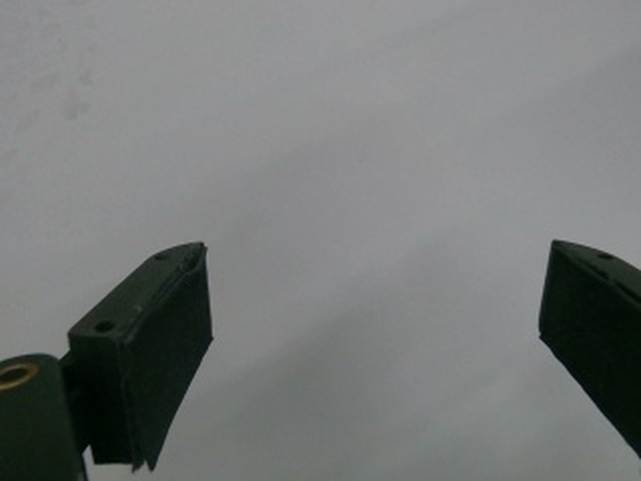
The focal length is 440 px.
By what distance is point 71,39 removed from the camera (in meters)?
0.231

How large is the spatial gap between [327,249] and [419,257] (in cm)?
3.3

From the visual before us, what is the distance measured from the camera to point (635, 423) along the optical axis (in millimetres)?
72

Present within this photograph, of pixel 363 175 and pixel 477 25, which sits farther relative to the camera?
pixel 477 25

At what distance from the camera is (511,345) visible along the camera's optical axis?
0.135 m

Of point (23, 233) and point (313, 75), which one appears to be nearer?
point (23, 233)

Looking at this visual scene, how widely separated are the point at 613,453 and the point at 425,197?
0.098 metres

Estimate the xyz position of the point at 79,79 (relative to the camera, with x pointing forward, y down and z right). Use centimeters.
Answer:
(21.5, -7.9, -11.9)

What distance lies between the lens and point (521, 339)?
13.6 cm

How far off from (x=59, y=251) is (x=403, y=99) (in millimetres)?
153

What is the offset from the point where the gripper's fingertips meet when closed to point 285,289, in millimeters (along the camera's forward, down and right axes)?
(38, 9, -24)

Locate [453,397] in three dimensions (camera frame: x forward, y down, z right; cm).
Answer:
(12.9, 4.7, 4.0)

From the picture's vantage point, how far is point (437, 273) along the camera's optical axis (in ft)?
0.489

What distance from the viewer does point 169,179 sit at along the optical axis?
17.9 cm

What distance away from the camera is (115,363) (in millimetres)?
65

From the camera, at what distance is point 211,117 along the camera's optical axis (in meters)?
0.195

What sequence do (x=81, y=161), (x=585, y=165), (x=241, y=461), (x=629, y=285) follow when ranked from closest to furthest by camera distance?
1. (x=629, y=285)
2. (x=241, y=461)
3. (x=585, y=165)
4. (x=81, y=161)

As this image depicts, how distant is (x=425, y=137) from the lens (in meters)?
0.179

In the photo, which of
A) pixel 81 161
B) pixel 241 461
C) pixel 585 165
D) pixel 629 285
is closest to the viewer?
pixel 629 285

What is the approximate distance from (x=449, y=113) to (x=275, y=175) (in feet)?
0.259

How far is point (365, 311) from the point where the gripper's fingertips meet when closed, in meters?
0.036

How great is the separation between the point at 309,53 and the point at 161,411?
0.182 metres

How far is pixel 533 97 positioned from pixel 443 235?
8.2cm

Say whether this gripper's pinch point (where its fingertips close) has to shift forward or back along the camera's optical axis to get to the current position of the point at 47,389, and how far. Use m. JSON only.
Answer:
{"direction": "back", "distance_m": 0.053}

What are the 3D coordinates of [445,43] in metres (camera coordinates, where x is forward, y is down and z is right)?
(0.206, -0.094, 0.060)

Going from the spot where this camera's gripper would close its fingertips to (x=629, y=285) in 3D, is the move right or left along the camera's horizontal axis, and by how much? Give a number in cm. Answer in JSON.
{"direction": "right", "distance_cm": 4.2}

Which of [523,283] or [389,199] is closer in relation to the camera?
[523,283]
